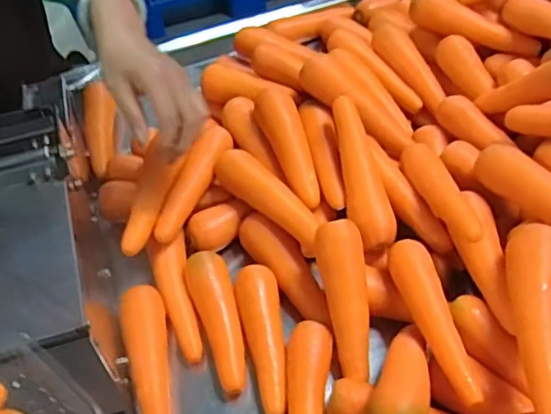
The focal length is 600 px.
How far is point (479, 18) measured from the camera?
0.78 meters

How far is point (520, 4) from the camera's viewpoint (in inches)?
30.11

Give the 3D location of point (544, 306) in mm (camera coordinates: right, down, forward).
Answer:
(222, 83, 496)

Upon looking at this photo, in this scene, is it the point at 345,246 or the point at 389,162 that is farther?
the point at 389,162

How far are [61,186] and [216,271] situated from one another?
0.18m

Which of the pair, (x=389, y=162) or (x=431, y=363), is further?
(x=389, y=162)

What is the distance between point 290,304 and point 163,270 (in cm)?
14.5

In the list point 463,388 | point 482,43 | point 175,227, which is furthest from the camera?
point 482,43

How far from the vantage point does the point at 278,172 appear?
0.69 meters

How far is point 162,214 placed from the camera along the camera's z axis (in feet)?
2.15

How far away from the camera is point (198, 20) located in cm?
234.6

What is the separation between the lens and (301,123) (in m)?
0.71

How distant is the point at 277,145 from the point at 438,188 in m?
0.19

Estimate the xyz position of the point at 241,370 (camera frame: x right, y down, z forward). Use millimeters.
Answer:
(-34, 160, 578)

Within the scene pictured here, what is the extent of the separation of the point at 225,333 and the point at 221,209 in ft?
0.49

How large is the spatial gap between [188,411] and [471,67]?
54.1 cm

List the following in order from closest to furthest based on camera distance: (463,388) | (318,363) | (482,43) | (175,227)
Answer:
1. (463,388)
2. (318,363)
3. (175,227)
4. (482,43)

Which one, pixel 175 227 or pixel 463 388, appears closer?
pixel 463 388

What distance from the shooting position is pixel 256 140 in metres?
0.71

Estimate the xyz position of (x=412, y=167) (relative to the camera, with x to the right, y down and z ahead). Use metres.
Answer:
(0.150, -0.042, 0.659)

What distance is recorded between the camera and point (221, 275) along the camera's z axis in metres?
0.63

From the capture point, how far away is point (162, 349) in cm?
58.7

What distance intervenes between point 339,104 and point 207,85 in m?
0.19
